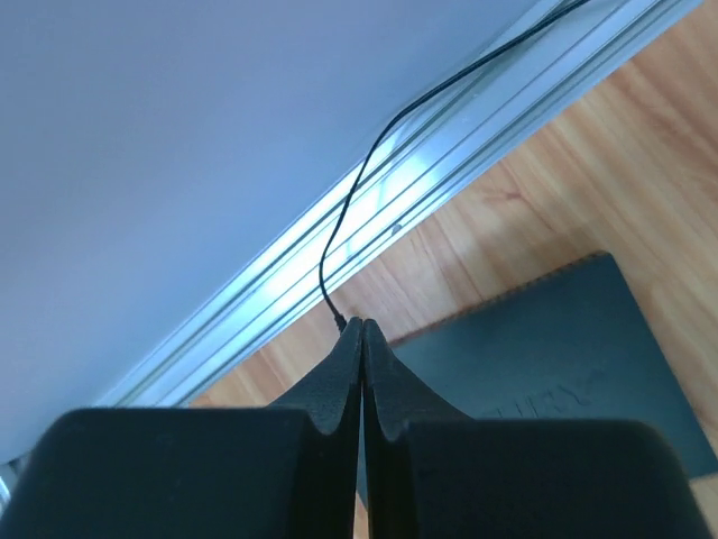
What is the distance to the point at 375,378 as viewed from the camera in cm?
9.6

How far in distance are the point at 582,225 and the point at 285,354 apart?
175 millimetres

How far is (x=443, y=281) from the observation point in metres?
0.23

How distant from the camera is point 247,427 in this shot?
3.2 cm

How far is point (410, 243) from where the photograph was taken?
9.06 inches

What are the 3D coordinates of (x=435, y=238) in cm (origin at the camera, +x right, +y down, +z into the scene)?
(3.6, -1.7, 22.6)

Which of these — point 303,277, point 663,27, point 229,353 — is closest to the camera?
point 663,27

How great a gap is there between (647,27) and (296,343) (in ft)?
0.76

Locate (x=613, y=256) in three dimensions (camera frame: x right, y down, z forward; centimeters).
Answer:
(11.3, -0.7, 20.0)

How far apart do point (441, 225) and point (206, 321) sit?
16.0 cm

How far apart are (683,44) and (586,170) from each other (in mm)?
62

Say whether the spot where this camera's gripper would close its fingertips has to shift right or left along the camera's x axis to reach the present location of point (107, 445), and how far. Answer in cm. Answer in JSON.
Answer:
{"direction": "left", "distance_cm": 1.8}

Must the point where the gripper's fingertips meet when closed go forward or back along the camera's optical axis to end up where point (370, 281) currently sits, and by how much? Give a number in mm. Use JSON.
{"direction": "forward", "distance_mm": 89}

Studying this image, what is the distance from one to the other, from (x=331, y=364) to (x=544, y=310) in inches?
4.87

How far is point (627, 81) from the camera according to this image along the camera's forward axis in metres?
0.19

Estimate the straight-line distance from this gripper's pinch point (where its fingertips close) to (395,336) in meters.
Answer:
0.09

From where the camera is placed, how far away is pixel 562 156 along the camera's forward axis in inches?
7.97

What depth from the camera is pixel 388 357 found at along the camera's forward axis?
111mm

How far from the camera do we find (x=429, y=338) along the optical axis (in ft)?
0.69

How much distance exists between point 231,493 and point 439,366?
0.603ft

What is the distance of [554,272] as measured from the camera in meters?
0.20

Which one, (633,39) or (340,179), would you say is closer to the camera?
(633,39)

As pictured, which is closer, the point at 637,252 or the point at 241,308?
the point at 637,252

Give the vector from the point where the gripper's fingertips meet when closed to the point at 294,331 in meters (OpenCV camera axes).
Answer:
(-0.041, 0.014, 0.108)

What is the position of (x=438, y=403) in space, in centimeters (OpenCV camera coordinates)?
(1.4, 2.5, 8.4)

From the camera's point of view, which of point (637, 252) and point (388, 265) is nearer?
point (637, 252)

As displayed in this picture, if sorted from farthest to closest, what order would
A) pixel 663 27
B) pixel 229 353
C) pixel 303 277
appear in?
pixel 229 353 → pixel 303 277 → pixel 663 27
